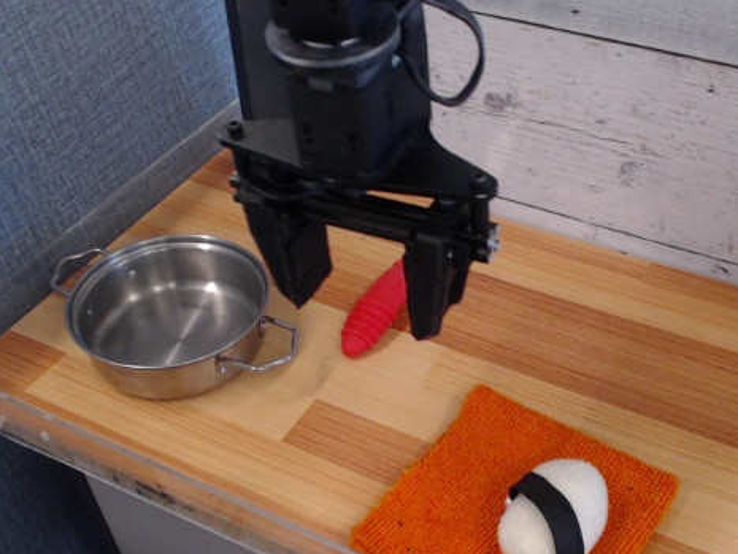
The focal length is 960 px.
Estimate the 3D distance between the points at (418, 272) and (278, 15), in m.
0.092
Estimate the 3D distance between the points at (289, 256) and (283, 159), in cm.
4.2
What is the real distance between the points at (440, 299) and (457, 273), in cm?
2.4
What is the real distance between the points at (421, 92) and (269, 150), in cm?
5.5
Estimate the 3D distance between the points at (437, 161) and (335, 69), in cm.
5.2
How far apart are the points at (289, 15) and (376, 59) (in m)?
0.028
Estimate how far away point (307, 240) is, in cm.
36.1
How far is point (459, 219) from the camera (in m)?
0.319
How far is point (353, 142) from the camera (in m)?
0.302
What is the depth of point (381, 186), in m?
0.311
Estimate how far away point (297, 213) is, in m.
0.345
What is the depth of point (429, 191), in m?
0.307
